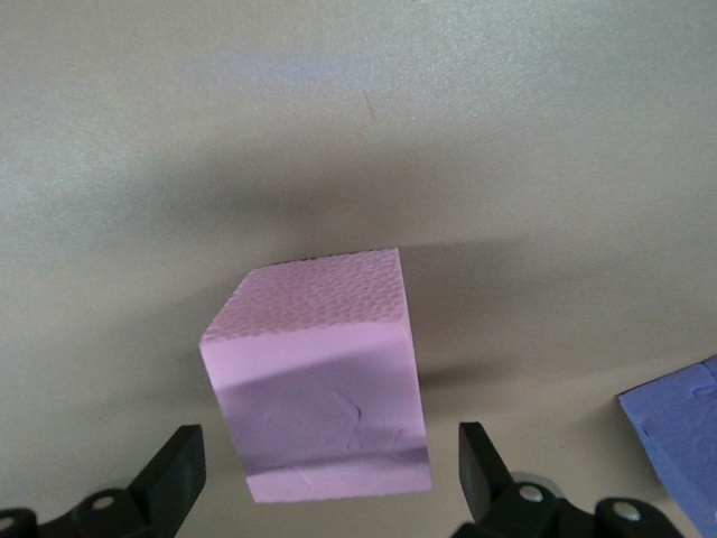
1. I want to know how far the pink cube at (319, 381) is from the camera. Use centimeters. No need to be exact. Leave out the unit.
12
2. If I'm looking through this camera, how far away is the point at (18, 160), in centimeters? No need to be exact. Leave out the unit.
17
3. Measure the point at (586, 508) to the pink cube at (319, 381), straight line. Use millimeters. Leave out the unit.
176
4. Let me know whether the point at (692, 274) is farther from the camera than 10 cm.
yes
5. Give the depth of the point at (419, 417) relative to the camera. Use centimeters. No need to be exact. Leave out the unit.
12
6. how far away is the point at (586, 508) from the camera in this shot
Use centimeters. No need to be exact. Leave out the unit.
21
